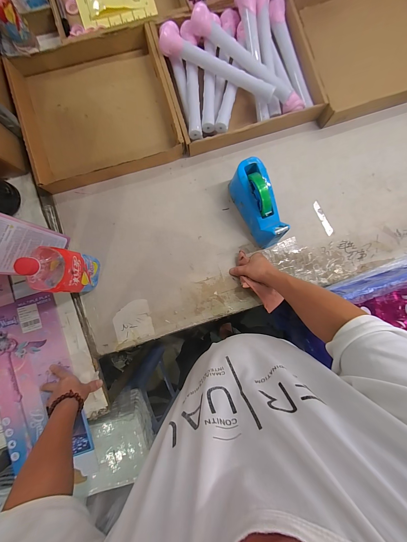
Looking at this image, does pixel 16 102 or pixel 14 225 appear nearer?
pixel 14 225

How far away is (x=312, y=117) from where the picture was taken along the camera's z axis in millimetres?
577

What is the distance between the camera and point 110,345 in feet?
1.846

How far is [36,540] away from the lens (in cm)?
21.6

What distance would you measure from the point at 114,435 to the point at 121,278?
0.546m

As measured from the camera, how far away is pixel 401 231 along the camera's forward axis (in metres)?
0.588

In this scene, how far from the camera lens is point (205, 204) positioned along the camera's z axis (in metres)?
0.591

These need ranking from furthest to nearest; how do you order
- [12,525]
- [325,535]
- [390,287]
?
[390,287], [12,525], [325,535]

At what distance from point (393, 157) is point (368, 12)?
45.9 centimetres

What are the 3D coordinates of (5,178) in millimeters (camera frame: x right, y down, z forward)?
(-527, -247, 574)

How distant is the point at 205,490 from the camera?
0.599 ft

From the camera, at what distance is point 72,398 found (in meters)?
0.452

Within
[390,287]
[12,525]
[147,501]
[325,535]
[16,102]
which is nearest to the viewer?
[325,535]

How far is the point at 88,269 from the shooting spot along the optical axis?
0.504 m

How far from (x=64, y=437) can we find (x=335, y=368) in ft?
1.492

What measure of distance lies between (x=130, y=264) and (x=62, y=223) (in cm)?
21.1

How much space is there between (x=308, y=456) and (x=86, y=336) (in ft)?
1.801

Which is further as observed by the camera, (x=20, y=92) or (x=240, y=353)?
(x=20, y=92)

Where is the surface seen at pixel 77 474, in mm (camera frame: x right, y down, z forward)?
(-312, 503, 533)

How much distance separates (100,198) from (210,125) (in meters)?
0.344

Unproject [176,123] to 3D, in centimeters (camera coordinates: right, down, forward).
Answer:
(-7.0, -37.6, 54.8)

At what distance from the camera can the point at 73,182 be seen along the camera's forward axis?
534mm
